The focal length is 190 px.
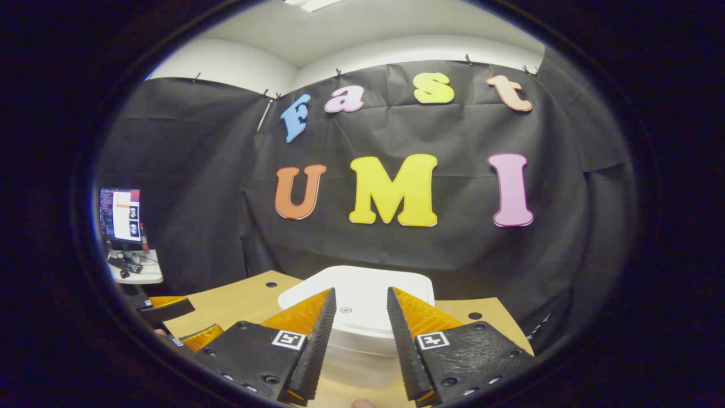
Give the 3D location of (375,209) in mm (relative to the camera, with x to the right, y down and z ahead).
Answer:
(42, -6, 724)

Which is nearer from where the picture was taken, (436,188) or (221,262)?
(436,188)

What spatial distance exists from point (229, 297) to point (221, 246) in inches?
19.58

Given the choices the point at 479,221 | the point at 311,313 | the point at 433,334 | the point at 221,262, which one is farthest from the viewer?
the point at 221,262

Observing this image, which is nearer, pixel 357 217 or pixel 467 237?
pixel 467 237

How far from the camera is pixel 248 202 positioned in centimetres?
97.2

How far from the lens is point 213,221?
0.821 meters

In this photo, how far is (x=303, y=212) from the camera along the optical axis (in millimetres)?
847

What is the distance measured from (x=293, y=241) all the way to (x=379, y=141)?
26.72 inches

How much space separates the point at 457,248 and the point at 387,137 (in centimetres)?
58.2

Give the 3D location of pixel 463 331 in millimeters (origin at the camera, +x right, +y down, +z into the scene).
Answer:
(50, 69, 61)

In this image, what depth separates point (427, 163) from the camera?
0.645 m

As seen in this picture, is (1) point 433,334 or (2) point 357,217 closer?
(1) point 433,334

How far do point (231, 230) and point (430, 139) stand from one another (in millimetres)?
1255

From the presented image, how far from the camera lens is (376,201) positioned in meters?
0.722

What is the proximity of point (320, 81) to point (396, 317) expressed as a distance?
4.588 ft

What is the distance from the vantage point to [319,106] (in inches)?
34.98

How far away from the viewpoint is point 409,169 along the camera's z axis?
672 millimetres

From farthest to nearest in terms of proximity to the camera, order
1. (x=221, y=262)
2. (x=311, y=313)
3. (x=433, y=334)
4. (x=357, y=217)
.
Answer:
(x=221, y=262)
(x=357, y=217)
(x=311, y=313)
(x=433, y=334)

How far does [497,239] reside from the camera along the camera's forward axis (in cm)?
51.8

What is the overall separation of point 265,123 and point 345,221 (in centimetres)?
104.8

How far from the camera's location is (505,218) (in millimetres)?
500

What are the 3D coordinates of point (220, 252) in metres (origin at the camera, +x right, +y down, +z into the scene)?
(-0.926, 0.302, 0.848)
